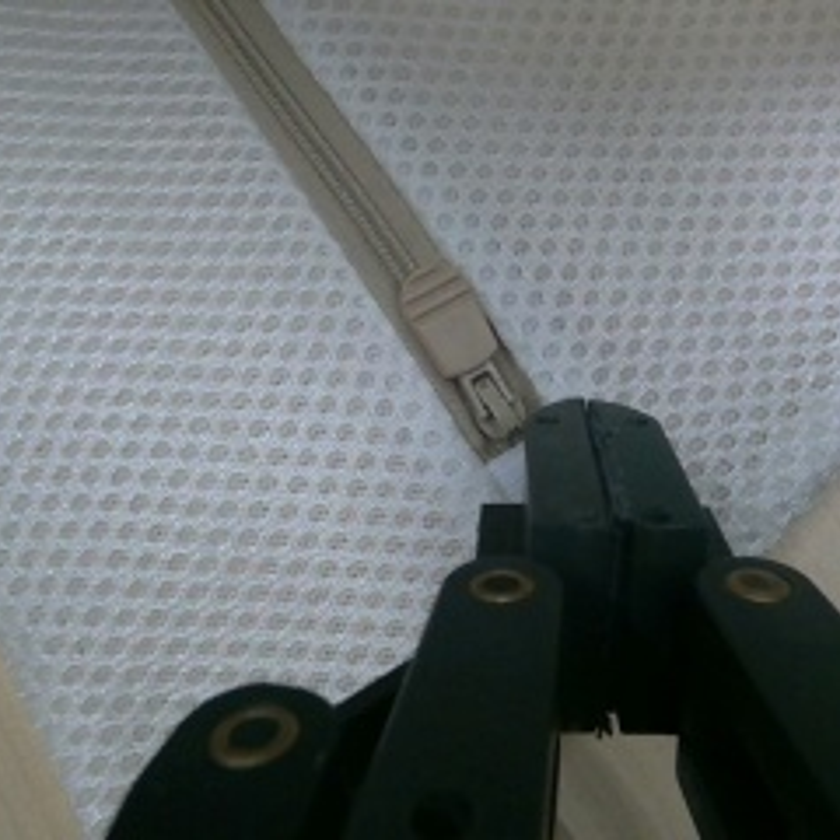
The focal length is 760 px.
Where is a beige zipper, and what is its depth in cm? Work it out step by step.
Location: (320, 166)
Edges: (335, 231), (396, 190)
Apparent size = sqrt((396 - 335)**2 + (231 - 190)**2) = 73 px
True size ~ 1.2 cm
Distance = focal length * true size / apparent size = 760 * 1.2 / 73 = 12.5 cm
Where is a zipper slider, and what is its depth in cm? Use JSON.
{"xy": [456, 330], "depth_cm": 10.6}
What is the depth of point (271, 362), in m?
0.106
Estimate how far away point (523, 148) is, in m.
0.125
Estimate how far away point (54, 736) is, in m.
0.106
